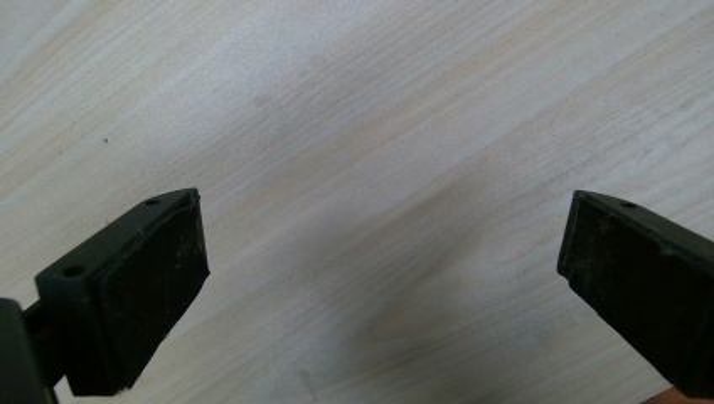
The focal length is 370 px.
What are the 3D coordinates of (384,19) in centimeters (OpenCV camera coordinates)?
(1.0, -5.9, 11.8)

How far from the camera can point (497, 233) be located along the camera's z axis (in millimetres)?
122

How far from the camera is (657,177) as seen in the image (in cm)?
11.8

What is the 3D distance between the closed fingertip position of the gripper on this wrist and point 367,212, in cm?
1.3

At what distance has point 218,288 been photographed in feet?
0.421

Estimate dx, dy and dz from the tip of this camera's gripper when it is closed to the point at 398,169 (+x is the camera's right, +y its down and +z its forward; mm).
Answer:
(4, -17, 9)

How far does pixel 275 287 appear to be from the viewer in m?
0.127

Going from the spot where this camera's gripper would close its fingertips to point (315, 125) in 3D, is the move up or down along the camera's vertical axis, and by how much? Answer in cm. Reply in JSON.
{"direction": "up", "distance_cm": 3.2}

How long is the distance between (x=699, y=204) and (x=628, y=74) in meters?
0.048

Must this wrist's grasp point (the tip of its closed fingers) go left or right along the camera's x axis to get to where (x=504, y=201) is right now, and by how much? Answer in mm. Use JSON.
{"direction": "right", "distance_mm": 39}

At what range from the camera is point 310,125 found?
0.400ft

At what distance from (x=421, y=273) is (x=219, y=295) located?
0.234 feet

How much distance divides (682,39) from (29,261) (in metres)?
0.233

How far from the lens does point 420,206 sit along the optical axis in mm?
122

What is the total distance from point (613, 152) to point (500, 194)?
3.8 centimetres

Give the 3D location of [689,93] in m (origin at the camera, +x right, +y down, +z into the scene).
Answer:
(0.106, -0.034, 0.115)

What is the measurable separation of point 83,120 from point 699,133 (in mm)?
205

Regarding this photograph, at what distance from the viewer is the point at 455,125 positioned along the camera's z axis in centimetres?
11.9

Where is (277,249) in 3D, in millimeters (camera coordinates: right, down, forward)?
(-27, 17, 126)

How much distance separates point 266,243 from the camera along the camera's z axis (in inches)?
4.96

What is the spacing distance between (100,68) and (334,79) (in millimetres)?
81

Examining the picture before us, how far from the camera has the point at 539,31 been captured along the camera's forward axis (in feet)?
0.379
